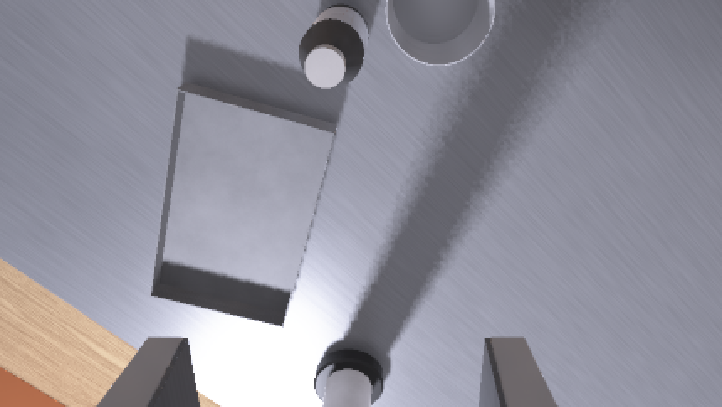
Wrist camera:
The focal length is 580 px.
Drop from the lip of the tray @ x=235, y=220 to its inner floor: 2.6 centimetres
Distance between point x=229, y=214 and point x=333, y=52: 29.3 centimetres
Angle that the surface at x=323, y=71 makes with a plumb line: 90°
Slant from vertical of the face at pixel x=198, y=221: 90°
